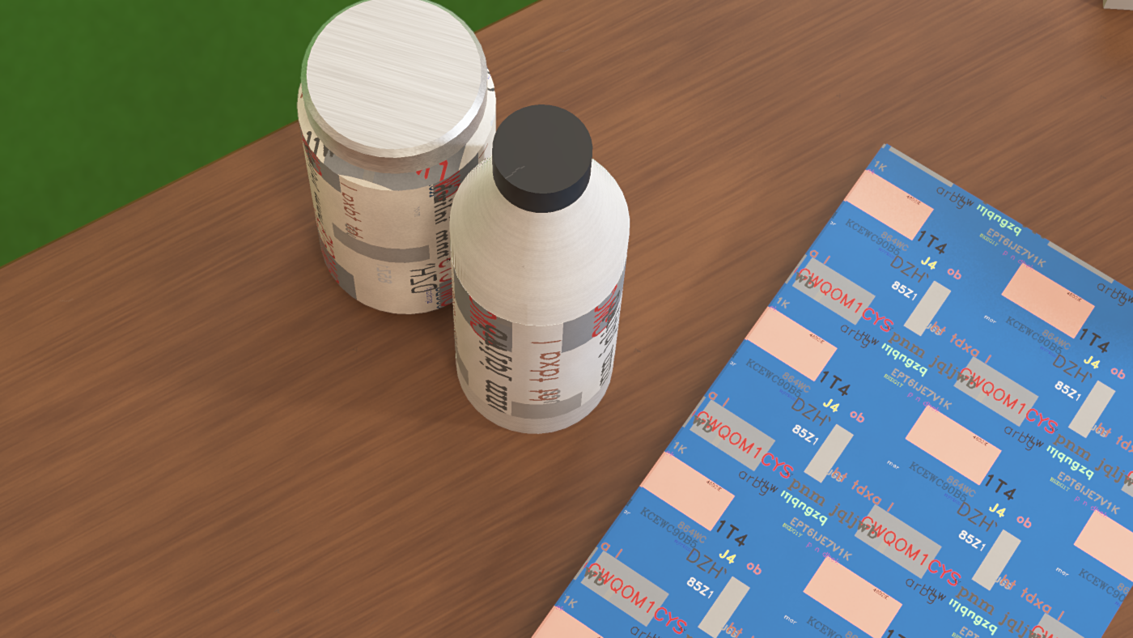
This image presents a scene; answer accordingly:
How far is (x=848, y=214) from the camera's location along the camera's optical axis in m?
0.808

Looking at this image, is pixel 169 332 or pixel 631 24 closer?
pixel 169 332

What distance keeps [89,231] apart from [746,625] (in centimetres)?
28.6

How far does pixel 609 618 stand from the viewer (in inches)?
29.32

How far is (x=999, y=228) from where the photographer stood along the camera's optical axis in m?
0.808

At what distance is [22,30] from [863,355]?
26.27 inches

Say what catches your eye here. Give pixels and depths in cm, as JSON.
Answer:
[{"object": "jar", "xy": [392, 145], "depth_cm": 70.0}]

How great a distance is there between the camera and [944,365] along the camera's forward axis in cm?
78.5

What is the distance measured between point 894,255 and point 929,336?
3.4cm

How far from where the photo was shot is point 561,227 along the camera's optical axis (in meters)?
0.673

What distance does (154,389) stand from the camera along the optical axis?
2.620 ft

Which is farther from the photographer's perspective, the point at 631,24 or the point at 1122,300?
the point at 631,24

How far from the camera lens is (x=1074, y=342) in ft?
2.593

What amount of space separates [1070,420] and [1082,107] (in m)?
0.143

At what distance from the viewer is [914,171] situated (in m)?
0.816

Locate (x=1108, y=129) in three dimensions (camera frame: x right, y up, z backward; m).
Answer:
(0.210, 0.073, -0.853)

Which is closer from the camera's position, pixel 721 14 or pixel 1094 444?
pixel 1094 444

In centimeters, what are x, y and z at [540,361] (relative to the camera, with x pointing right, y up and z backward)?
(-0.9, -1.4, -73.3)
